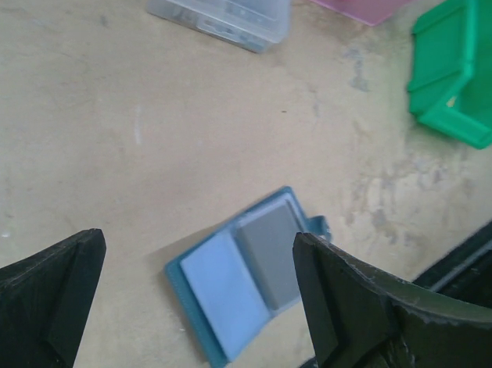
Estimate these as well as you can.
The side offset from the fingertips to the pink tray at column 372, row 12 works out to 20.3 cm to the right.
Measured from the camera, the pink tray is 41.5 cm away.
